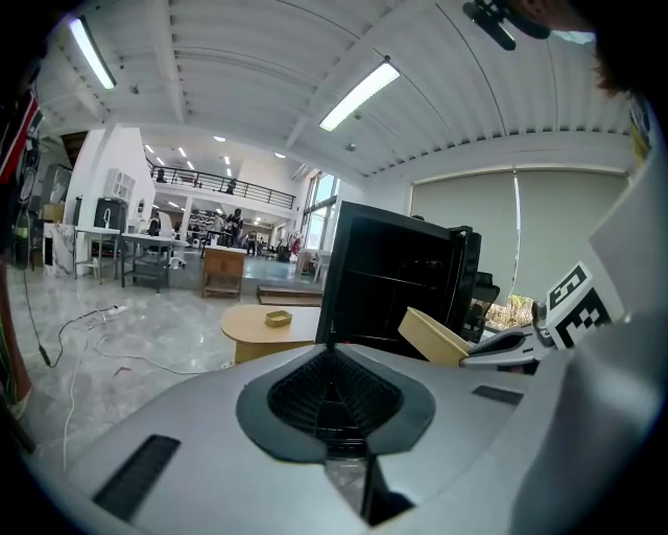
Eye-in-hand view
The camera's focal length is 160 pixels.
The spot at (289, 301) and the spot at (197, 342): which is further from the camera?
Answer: spot at (289, 301)
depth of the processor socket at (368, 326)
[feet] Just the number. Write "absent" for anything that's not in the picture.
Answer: absent
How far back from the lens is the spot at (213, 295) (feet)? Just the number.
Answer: 6.8
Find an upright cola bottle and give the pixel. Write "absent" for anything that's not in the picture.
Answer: absent
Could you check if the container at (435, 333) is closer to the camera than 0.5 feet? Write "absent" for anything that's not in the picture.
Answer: No.
